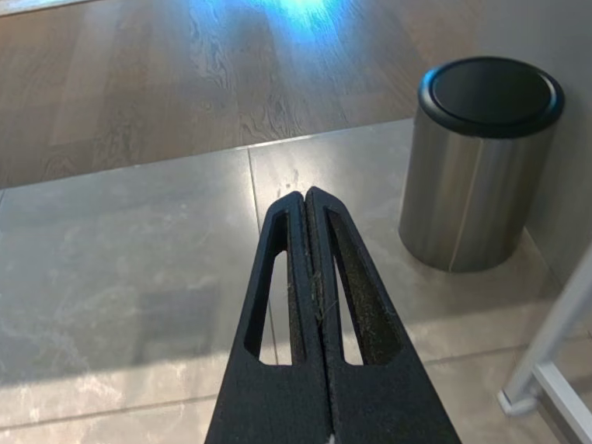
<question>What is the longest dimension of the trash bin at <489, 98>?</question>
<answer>About 35.4 centimetres.</answer>
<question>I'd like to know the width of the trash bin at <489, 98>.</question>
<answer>About 19.4 centimetres.</answer>
